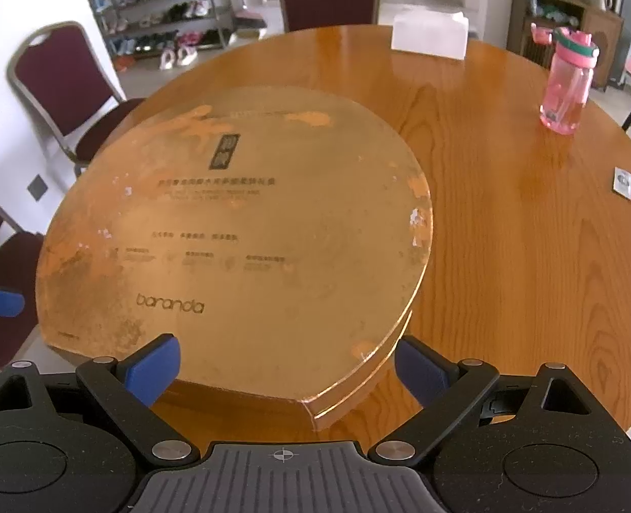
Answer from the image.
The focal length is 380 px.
### So how far away from us is the white tissue box at pixel 429,37 in this picture?
About 65.5 centimeters.

### What is the distance between the camera and the surface at 339,1?
About 114.8 centimeters from the camera.

### I need the actual distance from the white tissue box at pixel 429,37 to the shoe rack at pixel 162,0, not the on-screen one.
About 285.2 centimeters.

### How far off is the surface at 401,221 from whoever took this picture?
About 27.4 centimeters from the camera.

